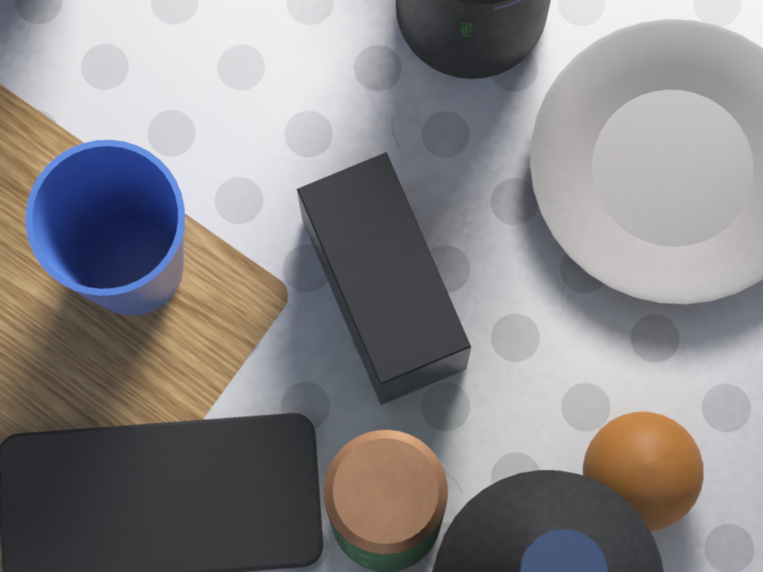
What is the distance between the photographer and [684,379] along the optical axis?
111.9 cm

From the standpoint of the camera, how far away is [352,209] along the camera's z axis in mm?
1063

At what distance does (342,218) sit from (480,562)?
263 mm

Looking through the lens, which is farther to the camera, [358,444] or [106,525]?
[106,525]

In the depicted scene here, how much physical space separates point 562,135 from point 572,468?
16.3 cm

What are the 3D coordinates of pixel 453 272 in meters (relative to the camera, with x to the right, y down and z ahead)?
(0.035, -0.007, 1.130)

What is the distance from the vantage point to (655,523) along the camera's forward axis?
1.066 m

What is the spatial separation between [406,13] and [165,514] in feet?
0.873

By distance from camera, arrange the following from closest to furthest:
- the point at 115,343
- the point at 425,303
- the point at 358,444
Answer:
the point at 358,444 < the point at 425,303 < the point at 115,343

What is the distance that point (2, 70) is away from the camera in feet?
3.771

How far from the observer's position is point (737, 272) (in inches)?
43.78

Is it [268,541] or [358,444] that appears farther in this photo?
[268,541]

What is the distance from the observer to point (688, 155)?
44.71 inches

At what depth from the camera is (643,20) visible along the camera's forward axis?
1.153m

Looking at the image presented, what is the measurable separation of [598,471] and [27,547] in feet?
0.901

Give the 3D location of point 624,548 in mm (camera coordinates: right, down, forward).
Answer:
(89, 96, 844)

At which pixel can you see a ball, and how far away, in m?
(647, 465), 1.054 m

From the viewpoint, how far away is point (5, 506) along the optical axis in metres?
1.101

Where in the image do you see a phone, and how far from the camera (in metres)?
[162,497], 1.101 metres
